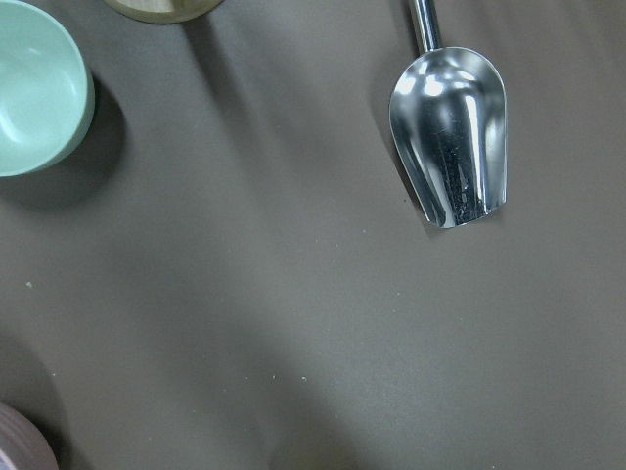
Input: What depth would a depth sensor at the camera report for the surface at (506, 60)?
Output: 40.0 cm
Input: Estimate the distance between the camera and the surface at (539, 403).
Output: 40.8 cm
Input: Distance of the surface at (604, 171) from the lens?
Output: 40.5 cm
